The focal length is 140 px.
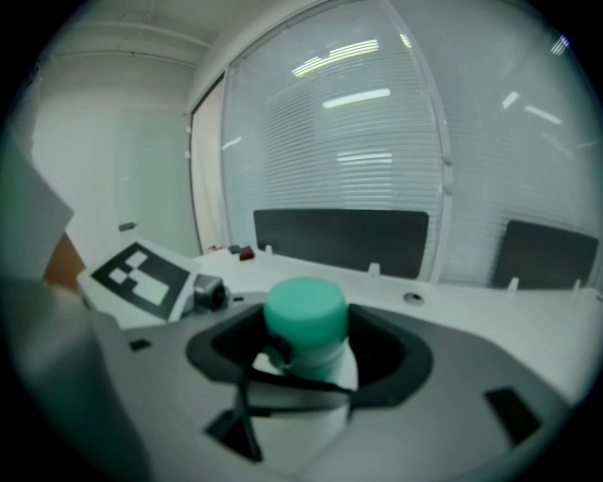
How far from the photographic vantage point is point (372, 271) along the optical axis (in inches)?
19.43

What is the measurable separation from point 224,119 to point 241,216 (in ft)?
2.671

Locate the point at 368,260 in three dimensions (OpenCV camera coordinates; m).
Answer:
(0.243, 0.087, 0.499)

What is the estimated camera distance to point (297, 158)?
1.951 feet

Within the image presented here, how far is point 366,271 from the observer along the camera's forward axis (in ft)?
1.694

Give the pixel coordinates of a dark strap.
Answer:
[292,384]

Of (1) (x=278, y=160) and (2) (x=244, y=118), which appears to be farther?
(2) (x=244, y=118)

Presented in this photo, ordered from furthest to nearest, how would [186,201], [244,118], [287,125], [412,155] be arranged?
[186,201], [244,118], [287,125], [412,155]

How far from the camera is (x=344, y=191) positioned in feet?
1.707

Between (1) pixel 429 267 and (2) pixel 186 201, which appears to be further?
(2) pixel 186 201

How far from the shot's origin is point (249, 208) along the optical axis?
2.773ft

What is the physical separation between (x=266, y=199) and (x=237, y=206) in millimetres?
292

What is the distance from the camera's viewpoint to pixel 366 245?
492 mm

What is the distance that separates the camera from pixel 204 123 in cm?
142.0

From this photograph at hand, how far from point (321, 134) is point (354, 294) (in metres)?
0.620

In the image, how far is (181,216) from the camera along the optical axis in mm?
1423

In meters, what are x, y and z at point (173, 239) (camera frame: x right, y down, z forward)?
(-1.568, 0.031, 1.366)

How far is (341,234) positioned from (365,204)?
143 mm
